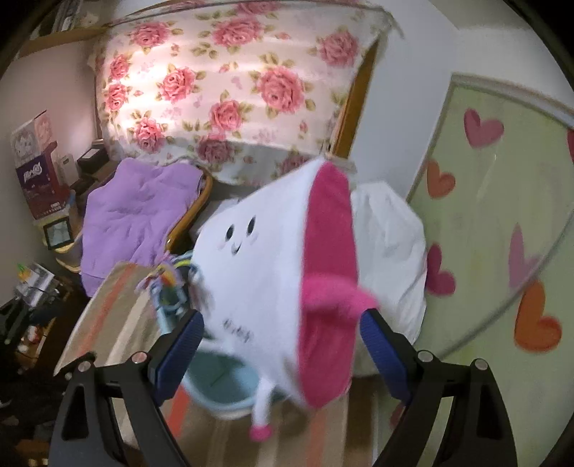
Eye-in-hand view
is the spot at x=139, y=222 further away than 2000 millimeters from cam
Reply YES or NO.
NO.
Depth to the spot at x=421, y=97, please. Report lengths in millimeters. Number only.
668
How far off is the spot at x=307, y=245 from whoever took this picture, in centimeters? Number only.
18.9
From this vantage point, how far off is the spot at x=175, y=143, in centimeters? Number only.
92.3
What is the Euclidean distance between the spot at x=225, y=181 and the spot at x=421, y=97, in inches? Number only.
41.4
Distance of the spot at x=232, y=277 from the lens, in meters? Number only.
0.333
